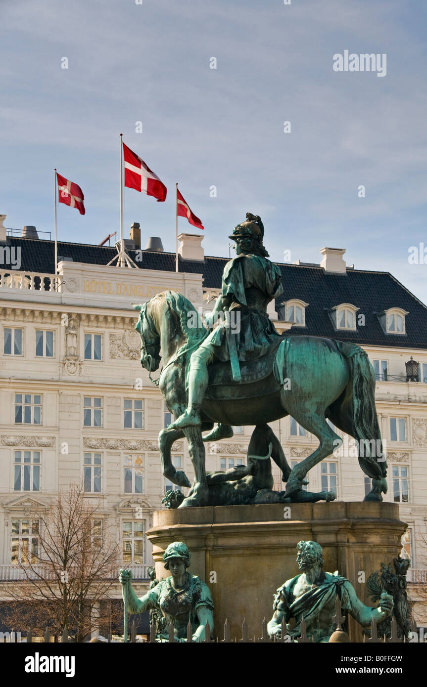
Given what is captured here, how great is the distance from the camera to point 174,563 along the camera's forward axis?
38.3 feet

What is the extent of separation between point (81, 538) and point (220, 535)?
32.4 m

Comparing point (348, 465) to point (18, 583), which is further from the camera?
point (348, 465)

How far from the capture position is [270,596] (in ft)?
39.8

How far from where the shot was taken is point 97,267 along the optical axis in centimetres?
5444

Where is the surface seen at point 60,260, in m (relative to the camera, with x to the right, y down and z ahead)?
(-6.74, -3.65, 56.62)

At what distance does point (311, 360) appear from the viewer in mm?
12594

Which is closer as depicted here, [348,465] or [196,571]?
[196,571]

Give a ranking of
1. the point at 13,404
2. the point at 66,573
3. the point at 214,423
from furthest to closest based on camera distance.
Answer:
the point at 13,404 → the point at 66,573 → the point at 214,423

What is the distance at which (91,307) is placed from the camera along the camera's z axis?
53.3m

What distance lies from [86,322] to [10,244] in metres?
5.54

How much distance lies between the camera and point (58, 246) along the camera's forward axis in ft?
189

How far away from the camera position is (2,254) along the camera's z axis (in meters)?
55.0

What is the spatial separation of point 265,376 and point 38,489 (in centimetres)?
3938

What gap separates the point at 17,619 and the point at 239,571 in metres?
33.1

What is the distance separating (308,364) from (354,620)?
250cm

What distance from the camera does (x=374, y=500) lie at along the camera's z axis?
12.8 m

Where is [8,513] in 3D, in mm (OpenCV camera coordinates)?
(-8029, 6665, 50250)

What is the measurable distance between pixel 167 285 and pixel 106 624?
16602mm

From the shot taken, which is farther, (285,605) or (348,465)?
(348,465)
